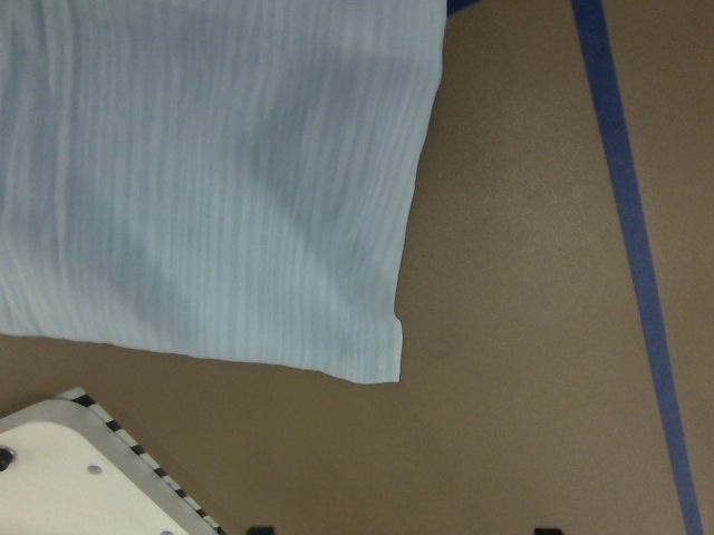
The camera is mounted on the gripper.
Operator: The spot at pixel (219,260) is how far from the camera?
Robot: 20.4 centimetres
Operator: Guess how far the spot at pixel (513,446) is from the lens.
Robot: 27.7 centimetres
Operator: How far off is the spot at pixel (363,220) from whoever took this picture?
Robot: 20.3 centimetres
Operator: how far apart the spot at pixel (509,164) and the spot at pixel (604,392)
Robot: 13.9 centimetres
